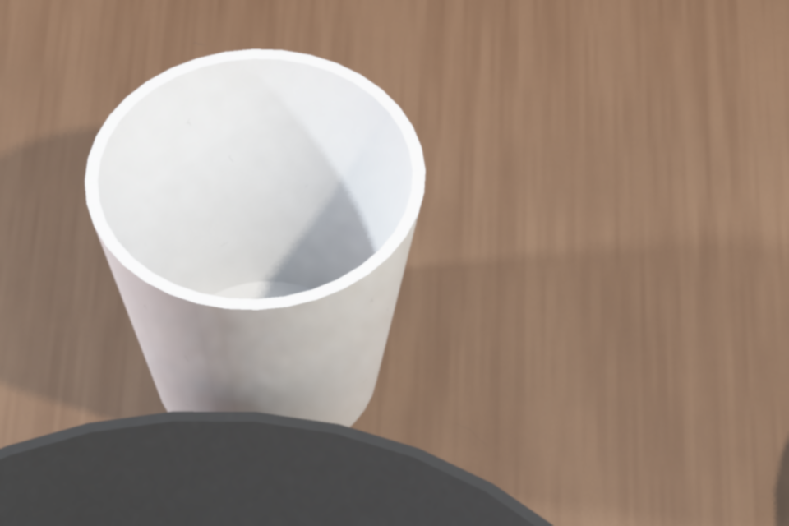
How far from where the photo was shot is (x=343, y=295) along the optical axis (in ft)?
2.724

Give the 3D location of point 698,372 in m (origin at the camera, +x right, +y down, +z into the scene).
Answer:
(0.081, 0.029, 0.910)

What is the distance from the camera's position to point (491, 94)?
3.191 ft

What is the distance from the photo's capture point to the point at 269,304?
2.705 ft

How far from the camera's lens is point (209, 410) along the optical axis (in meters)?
0.876

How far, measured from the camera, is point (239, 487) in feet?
2.795

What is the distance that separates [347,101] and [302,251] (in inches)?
2.28

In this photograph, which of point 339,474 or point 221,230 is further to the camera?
point 221,230

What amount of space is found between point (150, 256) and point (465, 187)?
10.3 centimetres

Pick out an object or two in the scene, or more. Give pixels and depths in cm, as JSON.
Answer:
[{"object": "cup", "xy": [259, 223], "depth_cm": 91.2}]

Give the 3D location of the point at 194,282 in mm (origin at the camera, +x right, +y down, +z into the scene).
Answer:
(-53, 5, 915)

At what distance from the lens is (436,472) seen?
837mm

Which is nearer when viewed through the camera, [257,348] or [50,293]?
[257,348]

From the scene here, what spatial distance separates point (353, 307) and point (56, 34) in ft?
0.618

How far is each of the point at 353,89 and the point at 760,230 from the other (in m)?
0.136

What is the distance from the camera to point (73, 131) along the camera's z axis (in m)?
0.965

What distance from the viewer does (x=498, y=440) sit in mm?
897
